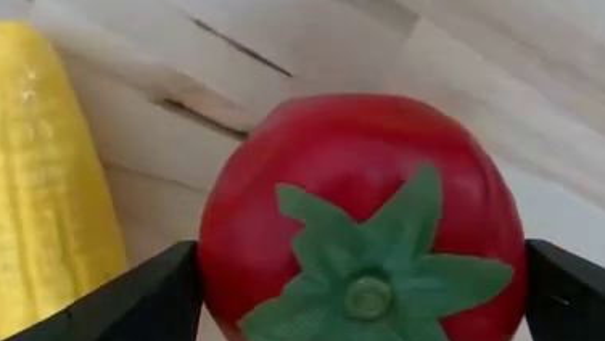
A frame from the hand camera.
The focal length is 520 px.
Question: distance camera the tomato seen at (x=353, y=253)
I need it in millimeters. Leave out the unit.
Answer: 84

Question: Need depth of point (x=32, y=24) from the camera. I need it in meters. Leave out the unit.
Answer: 0.132

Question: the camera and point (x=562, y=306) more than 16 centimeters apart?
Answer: no

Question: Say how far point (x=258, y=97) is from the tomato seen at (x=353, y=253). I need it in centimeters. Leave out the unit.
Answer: 6.6

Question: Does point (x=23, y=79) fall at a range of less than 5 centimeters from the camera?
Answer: no

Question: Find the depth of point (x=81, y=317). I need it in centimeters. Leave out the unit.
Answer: 7.2

